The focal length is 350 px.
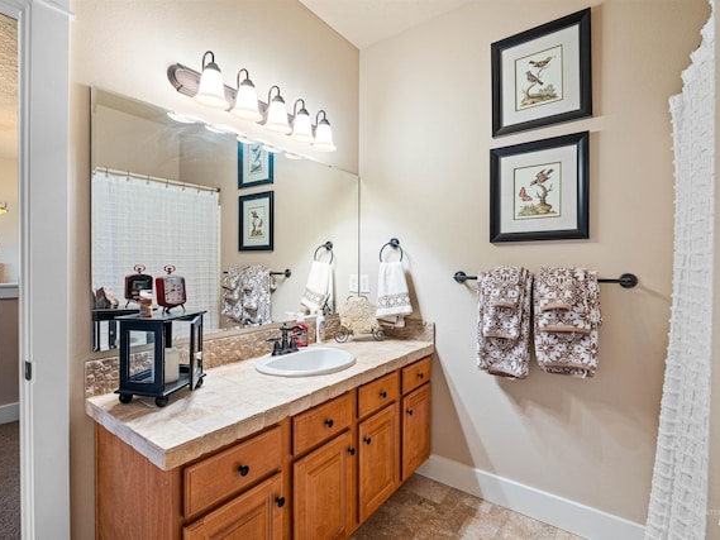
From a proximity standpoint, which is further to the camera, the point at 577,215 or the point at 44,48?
the point at 577,215

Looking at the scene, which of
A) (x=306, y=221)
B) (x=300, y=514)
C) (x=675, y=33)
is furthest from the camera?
(x=306, y=221)

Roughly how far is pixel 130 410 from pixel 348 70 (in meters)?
2.36

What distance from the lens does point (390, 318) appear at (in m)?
2.22

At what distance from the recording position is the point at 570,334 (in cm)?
164

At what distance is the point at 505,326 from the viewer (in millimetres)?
1766

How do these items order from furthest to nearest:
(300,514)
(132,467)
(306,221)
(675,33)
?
(306,221)
(675,33)
(300,514)
(132,467)

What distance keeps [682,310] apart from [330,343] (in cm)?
164

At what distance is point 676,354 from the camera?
3.42ft

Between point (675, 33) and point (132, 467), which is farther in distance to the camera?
point (675, 33)

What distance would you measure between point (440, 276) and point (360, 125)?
4.05 ft

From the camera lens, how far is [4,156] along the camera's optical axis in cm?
351

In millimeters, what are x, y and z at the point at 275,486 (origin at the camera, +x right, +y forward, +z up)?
(-289, 1195, -735)

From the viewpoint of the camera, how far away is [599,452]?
170 cm

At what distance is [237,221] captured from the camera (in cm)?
181

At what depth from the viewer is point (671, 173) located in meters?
1.53

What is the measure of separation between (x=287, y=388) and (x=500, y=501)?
1.47 meters

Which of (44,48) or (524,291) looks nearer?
(44,48)

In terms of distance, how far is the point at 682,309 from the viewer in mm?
1031

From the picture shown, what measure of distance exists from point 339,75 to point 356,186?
74cm

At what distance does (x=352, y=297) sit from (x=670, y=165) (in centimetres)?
173

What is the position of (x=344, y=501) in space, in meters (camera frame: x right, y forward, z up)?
(-0.06, 1.49, -0.98)

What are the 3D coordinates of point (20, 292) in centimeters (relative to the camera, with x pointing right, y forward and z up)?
(-112, 116, -8)
